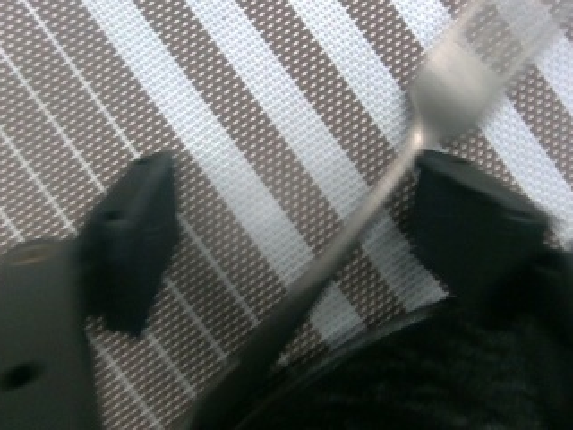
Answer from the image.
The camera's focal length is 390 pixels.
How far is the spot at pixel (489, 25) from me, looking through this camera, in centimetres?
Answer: That's 10.5 cm.
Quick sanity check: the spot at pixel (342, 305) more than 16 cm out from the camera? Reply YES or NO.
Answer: NO
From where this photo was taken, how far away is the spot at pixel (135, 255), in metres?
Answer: Roughly 0.070 m from the viewpoint.
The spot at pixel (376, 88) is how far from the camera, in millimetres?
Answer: Roughly 105 mm.
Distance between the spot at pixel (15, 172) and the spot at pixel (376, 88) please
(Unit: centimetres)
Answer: I get 9.9 cm.
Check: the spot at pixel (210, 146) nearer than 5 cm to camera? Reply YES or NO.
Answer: NO
